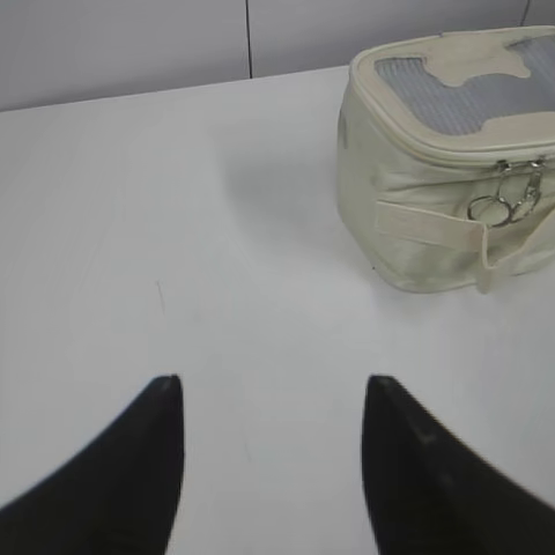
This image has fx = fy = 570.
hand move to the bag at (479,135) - 14.2 cm right, 1.6 cm up and 28.7 cm forward
